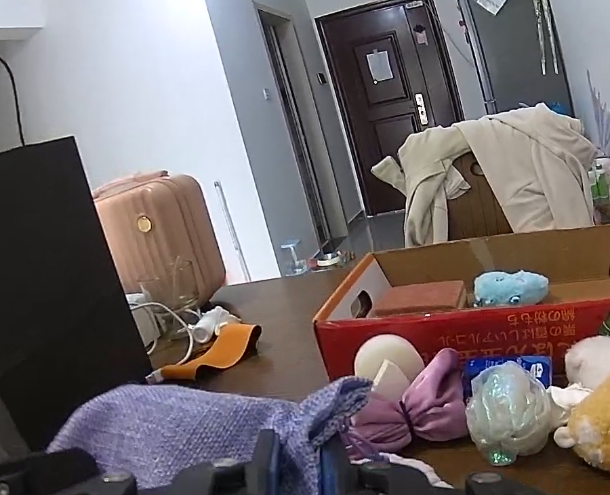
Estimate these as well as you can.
lens-to-point at <247, 26> distance	3.37 meters
the point at <341, 235> depth estimate	4.53 meters
the point at <556, 213> observed depth	1.15 meters
the point at <505, 59> distance from the point at <556, 213>	2.11 meters
depth at the point at <491, 252>	0.61 meters
the point at <85, 435> or the point at <505, 59> nearer camera	the point at <85, 435>
viewer distance to the point at <146, 76>	3.07 meters
